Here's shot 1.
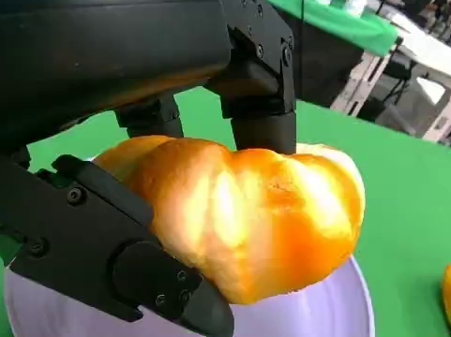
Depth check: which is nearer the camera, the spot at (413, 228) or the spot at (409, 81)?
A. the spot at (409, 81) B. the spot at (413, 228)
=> B
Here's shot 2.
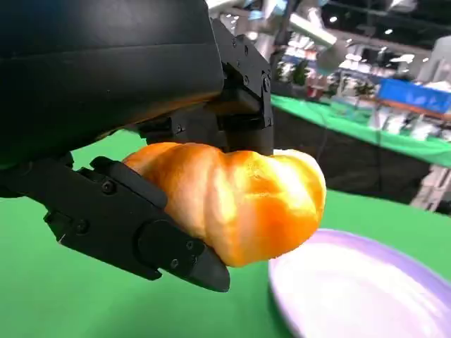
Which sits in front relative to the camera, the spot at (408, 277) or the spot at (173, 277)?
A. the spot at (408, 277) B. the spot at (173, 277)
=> B
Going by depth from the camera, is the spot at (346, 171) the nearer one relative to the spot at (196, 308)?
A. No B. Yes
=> A
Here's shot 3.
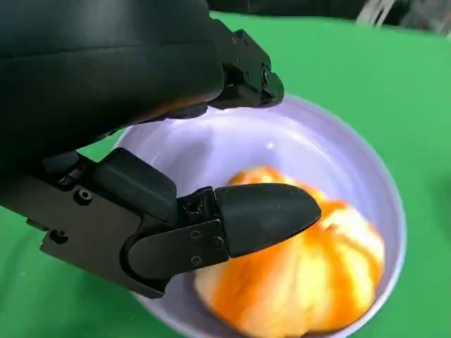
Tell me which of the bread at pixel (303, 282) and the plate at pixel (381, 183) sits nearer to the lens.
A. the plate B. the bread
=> B
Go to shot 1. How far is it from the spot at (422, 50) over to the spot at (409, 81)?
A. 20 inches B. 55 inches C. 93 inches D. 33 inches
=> B
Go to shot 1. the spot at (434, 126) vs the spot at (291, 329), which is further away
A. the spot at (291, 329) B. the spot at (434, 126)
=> B
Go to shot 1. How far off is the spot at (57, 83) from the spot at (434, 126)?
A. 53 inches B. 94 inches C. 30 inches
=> A
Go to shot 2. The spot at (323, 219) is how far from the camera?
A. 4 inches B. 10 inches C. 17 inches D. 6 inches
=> C
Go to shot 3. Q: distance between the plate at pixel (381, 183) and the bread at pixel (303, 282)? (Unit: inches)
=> 4 inches
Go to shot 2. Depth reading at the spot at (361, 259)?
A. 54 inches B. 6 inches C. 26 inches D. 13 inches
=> D
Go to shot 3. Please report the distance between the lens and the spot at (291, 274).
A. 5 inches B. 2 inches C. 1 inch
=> A
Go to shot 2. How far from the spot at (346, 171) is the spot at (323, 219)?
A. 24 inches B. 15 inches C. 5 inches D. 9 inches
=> A
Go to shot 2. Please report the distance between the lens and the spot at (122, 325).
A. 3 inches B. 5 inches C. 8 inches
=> C
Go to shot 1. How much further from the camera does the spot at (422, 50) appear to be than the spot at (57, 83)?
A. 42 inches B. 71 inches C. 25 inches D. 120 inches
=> A
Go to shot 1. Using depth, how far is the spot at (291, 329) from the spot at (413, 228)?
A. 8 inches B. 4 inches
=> A
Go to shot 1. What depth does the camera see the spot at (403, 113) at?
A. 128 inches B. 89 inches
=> B
